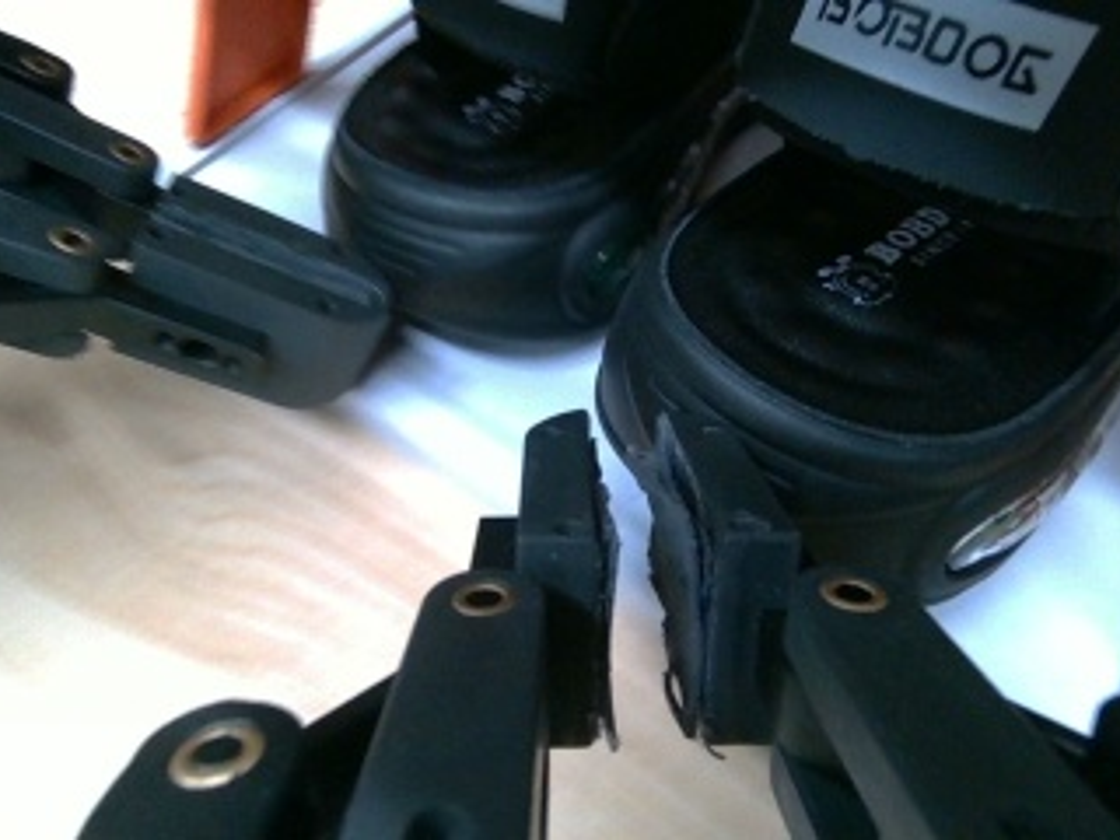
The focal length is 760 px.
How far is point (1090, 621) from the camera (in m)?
0.123
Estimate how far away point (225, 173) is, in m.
0.195
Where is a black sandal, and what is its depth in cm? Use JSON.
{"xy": [523, 131], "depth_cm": 14.2}
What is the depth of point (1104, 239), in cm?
9.1
